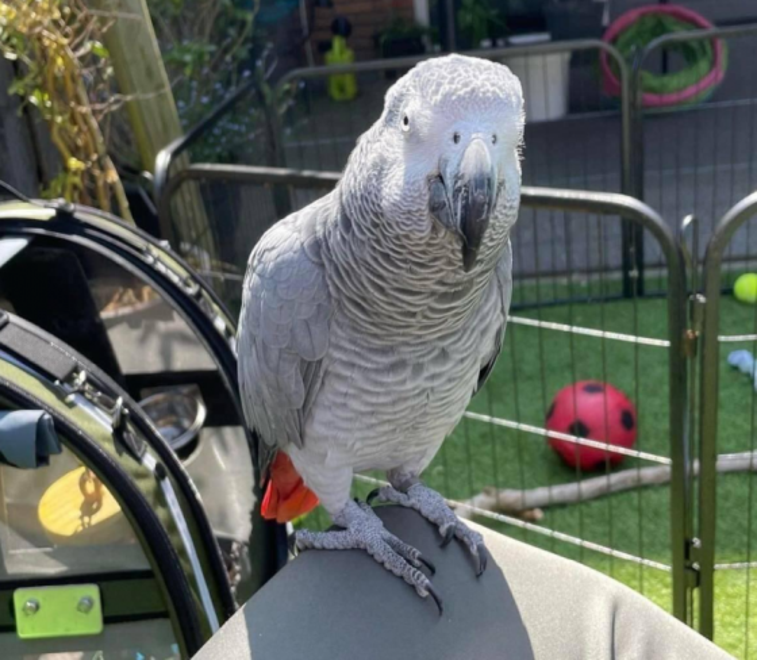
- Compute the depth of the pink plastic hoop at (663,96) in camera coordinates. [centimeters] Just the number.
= 409
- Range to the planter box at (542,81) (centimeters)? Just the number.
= 431
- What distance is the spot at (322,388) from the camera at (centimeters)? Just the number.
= 171
